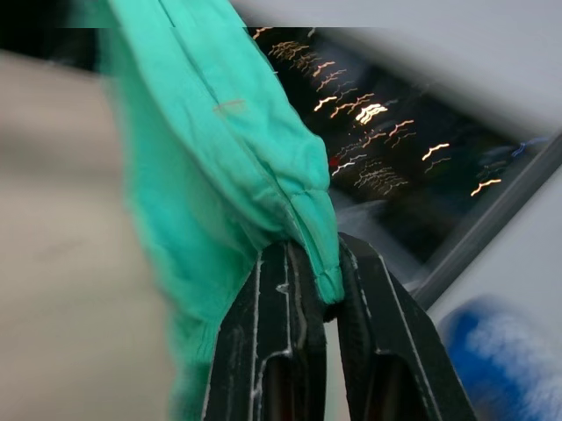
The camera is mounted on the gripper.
point <260, 95> compared to point <524, 407>, nearer:
point <260, 95>
camera-to-point <281, 136> distance:
3.7 inches
point <220, 64> vs point <266, 171> nearer:
point <266, 171>
point <229, 167> depth from viewpoint:
3.7 inches
camera depth of point <360, 322>:
2.5 inches
estimated 3D distance, point <281, 136> to point <260, 95>:
0.8 inches
dist point <229, 167> to point <220, 64>:
1.5 inches
